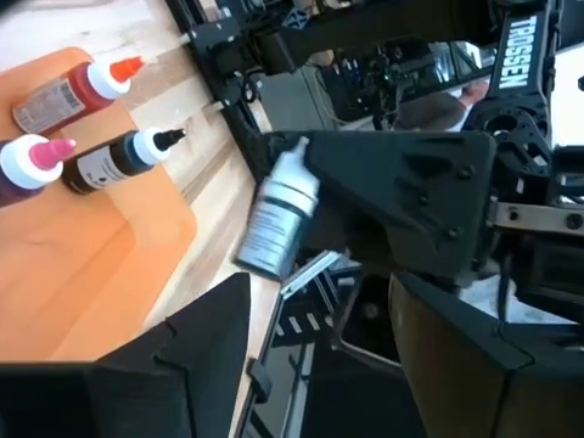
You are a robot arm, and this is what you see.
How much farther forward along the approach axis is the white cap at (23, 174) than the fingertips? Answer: 0.110 meters
